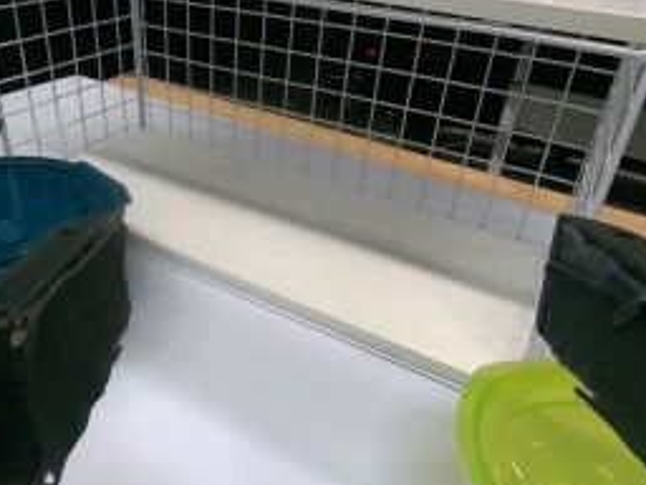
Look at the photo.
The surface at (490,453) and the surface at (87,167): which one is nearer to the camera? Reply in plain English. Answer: That would be the surface at (490,453).
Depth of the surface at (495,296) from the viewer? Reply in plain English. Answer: Its depth is about 36.1 cm.
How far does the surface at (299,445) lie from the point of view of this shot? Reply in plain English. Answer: Its depth is about 26.9 cm.
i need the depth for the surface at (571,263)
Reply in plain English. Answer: I'd say 9.7 cm.
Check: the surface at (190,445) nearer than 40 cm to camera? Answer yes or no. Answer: Yes
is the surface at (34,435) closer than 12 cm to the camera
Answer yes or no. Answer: Yes
